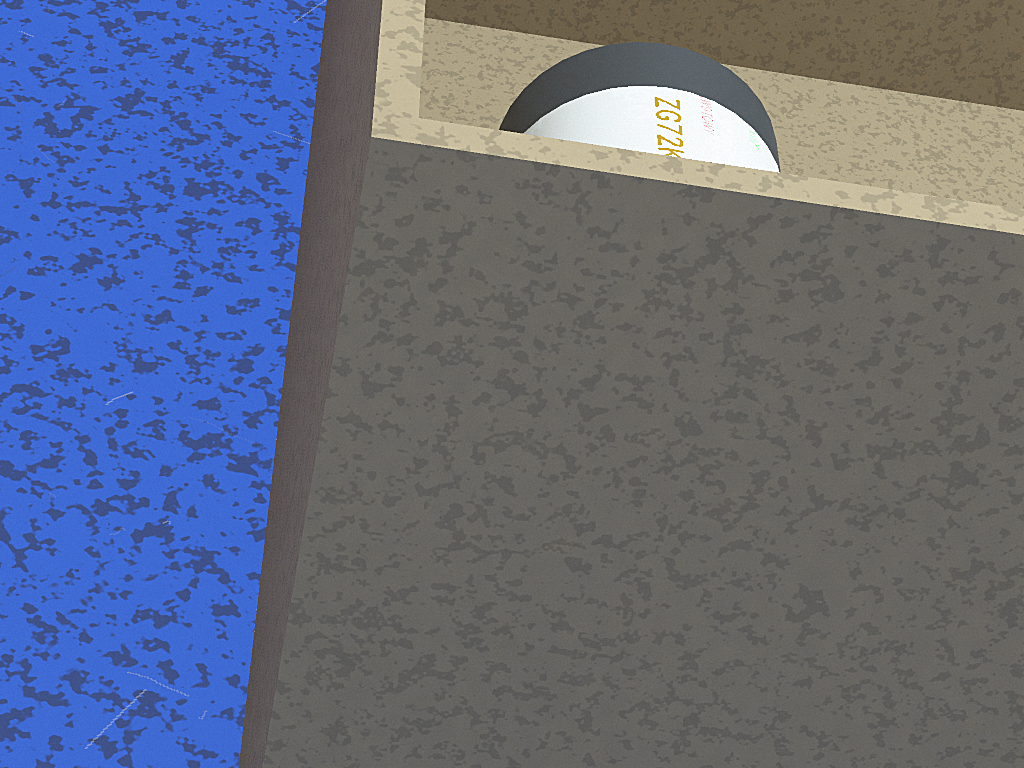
Guess how far pixel <1017, 178> is from the lens.
Answer: 561 mm
Report the depth value at pixel <149, 519>.
Answer: 435 mm
Camera-to-pixel <356, 229> range?
Answer: 240 mm
Pixel <608, 287> is how far from the camera?
Answer: 244 mm
As seen in the photo, which lies farther from the camera: pixel <331, 716> or pixel <154, 591>?
Answer: Pixel <154, 591>
